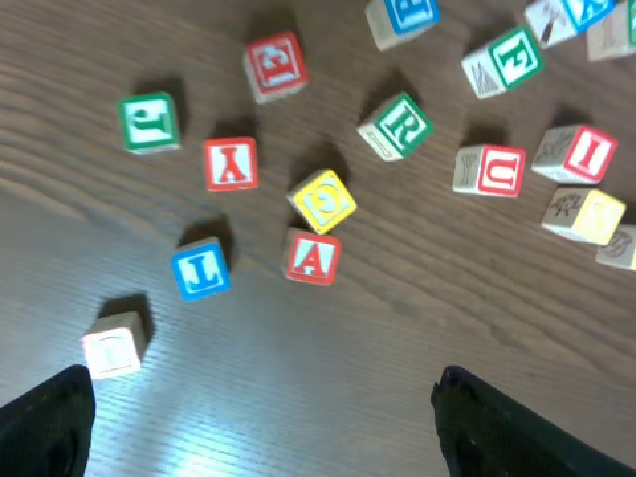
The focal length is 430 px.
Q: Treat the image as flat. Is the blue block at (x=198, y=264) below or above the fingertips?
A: above
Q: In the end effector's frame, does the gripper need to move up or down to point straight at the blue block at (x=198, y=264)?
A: down
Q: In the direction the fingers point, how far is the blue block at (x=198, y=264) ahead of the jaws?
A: 6.2 in
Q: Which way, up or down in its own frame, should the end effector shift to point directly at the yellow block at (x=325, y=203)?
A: down
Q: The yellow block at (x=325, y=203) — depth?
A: 10.5 in
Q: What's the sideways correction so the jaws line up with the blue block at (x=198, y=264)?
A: left: 1.5 in
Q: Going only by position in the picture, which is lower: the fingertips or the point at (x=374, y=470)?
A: the point at (x=374, y=470)
